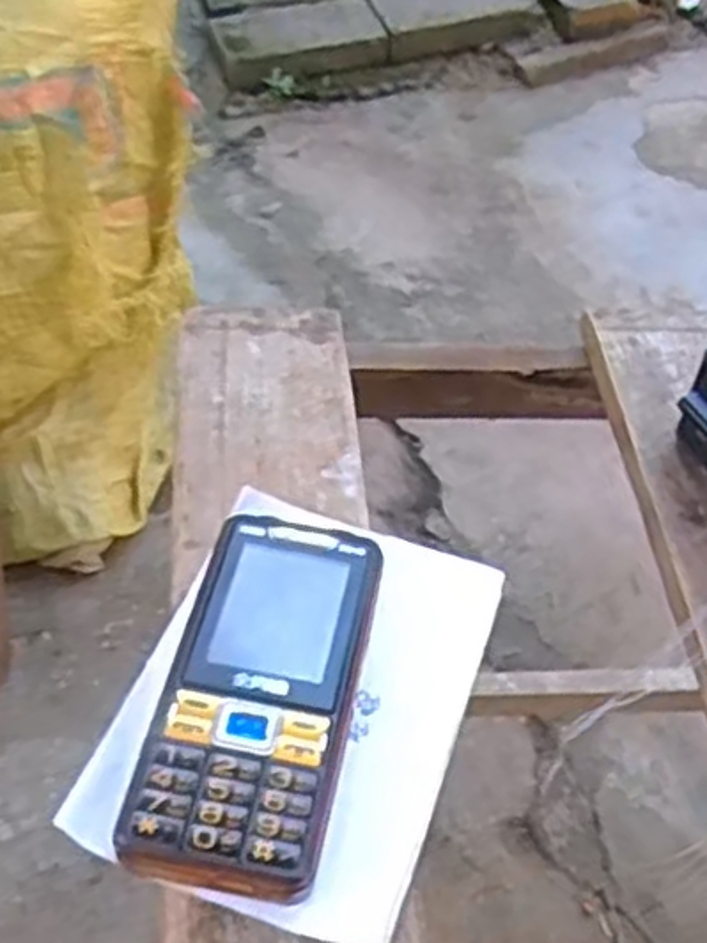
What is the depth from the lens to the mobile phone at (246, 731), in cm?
35.2
